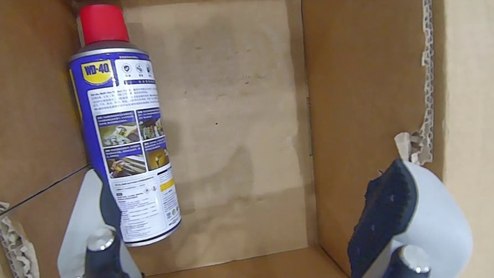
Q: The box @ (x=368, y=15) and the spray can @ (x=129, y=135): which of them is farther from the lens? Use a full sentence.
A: Measured from the camera, the farther of the box @ (x=368, y=15) and the spray can @ (x=129, y=135) is the spray can.
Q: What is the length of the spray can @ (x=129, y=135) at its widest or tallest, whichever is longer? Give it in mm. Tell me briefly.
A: End to end, the spray can @ (x=129, y=135) spans about 193 mm.
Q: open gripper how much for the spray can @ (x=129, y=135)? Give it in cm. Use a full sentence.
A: From the image, the width of the spray can @ (x=129, y=135) is estimated at 6.0 cm.
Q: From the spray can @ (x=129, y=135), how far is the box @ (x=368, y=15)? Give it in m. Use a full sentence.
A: distance from the spray can @ (x=129, y=135) to the box @ (x=368, y=15) is roughly 0.192 m
